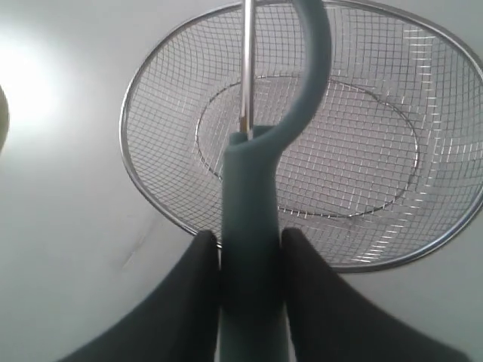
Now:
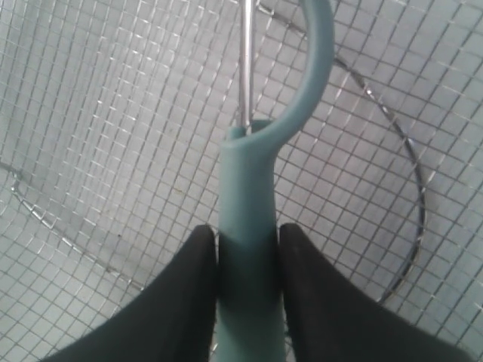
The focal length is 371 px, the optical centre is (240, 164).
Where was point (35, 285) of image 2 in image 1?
hidden
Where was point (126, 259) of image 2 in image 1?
hidden
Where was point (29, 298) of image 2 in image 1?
hidden
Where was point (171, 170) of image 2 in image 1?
hidden
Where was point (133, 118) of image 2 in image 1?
hidden
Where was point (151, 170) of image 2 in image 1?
hidden
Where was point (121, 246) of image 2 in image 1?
hidden
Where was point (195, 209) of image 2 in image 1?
hidden
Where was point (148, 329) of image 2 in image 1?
on the gripper
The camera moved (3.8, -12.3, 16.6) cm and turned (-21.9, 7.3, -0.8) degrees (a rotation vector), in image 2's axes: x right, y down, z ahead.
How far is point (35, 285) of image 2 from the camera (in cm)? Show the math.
Same point in image 1: hidden, so can't triangulate
Depth ≈ 33.9 cm
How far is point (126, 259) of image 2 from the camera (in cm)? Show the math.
Same point in image 1: hidden, so can't triangulate
Depth ≈ 33.1 cm
